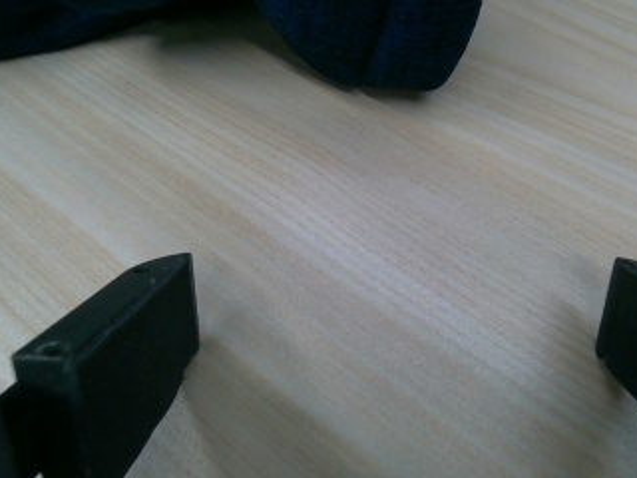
Looking through the camera, the spot at pixel (259,297) is about 11 cm away.
The estimated depth of the spot at pixel (277,257) from the camera is 11 cm.
Of the spot at pixel (257,130) and the spot at pixel (391,319), the one with the larger depth is the spot at pixel (257,130).
Checking the spot at pixel (432,118) against the spot at pixel (566,433), the farther from the camera turns out to be the spot at pixel (432,118).
The spot at pixel (566,433) and the spot at pixel (267,78) sit about 13 cm from each other.
The depth of the spot at pixel (267,78) is 14 cm.
Taking depth into account, the spot at pixel (391,319) and the spot at pixel (277,257) are 3 cm apart.
The actual distance between the spot at pixel (257,130) and the spot at pixel (259,297) is close to 5 cm.
